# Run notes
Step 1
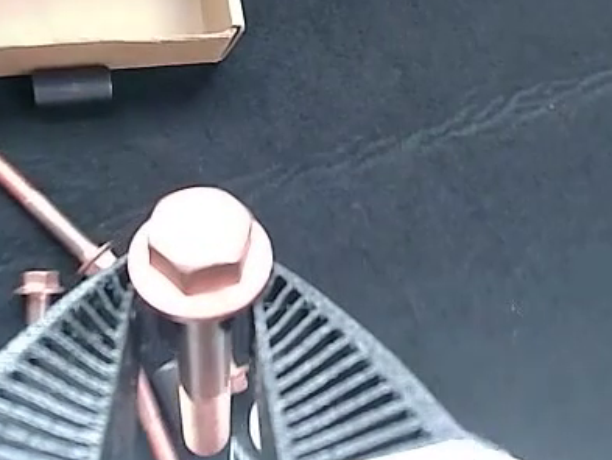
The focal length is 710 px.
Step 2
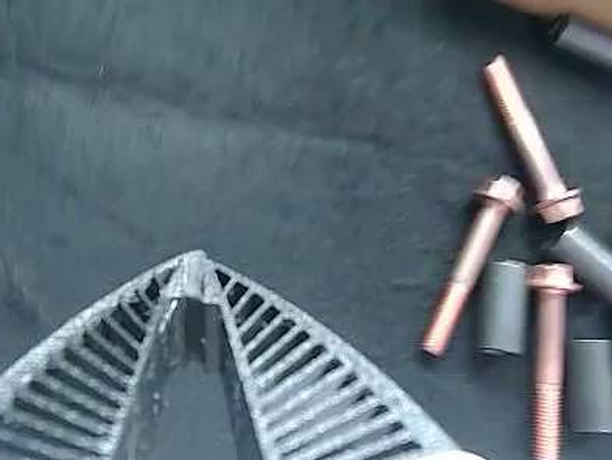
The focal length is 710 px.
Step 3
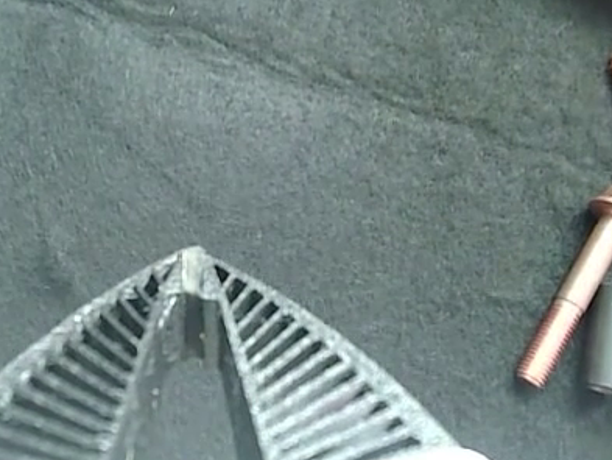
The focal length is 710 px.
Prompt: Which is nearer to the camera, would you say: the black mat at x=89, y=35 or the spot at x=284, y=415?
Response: spot at x=284, y=415

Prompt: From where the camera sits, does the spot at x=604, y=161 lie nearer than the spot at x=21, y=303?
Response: No.

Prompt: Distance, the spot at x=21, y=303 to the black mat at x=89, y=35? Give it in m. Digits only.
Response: 0.083

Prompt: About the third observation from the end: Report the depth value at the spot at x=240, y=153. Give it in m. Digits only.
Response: 0.327

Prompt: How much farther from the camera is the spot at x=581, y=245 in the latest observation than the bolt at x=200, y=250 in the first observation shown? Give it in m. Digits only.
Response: 0.125

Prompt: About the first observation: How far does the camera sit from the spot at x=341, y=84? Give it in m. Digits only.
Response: 0.350

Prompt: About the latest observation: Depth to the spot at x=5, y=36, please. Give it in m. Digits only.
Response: 0.207

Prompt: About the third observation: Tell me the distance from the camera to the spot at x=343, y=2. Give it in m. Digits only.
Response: 0.231

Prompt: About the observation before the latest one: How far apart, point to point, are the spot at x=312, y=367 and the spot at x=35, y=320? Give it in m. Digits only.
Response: 0.165

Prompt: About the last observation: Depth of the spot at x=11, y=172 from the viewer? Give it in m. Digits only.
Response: 0.202

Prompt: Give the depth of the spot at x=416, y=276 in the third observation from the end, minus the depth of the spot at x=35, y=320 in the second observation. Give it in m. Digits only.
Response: 0.109

